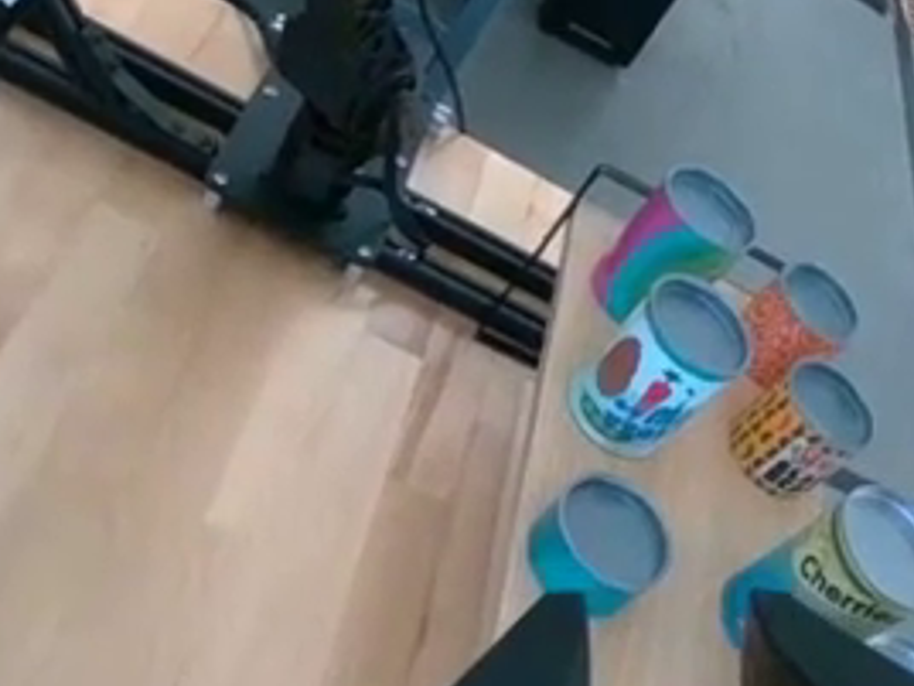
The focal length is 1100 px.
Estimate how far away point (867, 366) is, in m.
2.75
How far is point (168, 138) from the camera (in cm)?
74.2
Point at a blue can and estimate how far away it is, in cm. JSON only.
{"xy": [595, 534], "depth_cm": 53.0}
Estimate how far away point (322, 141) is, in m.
0.74
